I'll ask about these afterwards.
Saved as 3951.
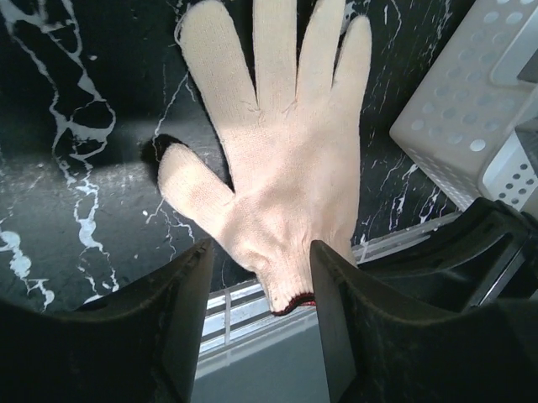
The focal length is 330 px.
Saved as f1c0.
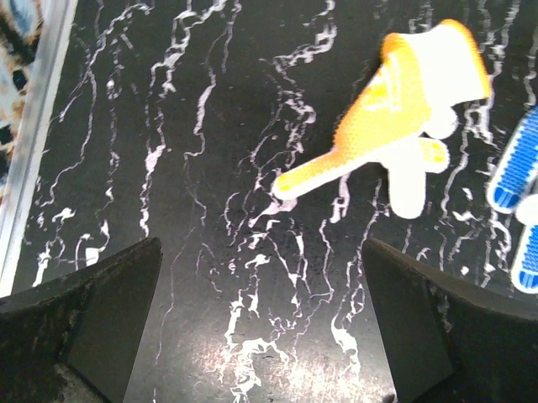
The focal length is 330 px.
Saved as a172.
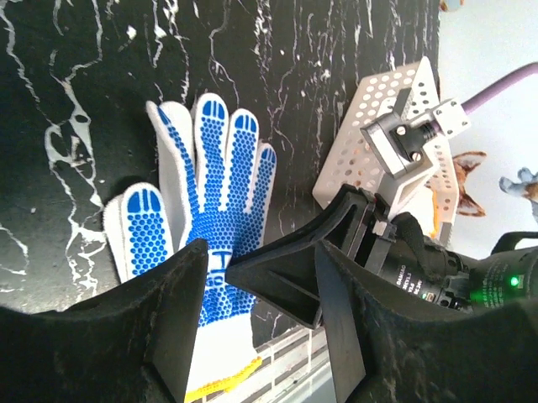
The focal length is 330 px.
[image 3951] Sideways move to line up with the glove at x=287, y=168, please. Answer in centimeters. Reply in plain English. Maybe 1.6 centimeters to the right.
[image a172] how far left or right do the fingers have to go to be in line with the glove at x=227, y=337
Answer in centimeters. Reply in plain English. Maybe 2.7 centimeters to the left.
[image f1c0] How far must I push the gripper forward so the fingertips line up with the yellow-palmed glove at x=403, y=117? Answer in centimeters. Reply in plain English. I'd say 14.3 centimeters.
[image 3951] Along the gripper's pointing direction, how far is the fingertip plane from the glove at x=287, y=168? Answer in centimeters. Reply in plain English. About 7.7 centimeters, forward only.
